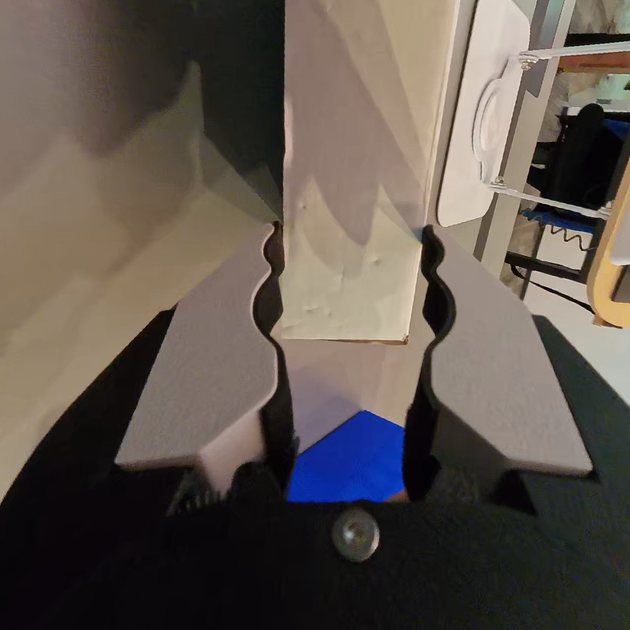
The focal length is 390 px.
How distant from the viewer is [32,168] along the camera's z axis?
5.40 inches

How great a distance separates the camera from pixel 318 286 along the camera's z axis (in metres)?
0.15

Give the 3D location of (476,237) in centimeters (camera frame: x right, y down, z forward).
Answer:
(22.4, -11.0, 50.7)

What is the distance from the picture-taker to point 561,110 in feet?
10.31

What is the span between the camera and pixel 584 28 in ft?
9.31

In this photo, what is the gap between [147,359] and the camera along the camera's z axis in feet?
0.28

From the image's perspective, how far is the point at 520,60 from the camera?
1.215 feet

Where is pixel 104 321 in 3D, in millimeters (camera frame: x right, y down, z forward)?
(-88, 0, 178)

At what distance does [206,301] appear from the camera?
3.87 inches

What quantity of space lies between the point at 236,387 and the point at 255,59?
0.17m

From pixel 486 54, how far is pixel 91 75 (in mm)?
359

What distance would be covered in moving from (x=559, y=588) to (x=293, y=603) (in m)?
0.03

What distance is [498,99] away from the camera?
37.0 cm

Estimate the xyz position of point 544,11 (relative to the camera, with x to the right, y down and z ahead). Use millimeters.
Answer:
(286, -380, 414)

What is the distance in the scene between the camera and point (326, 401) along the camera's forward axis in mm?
353
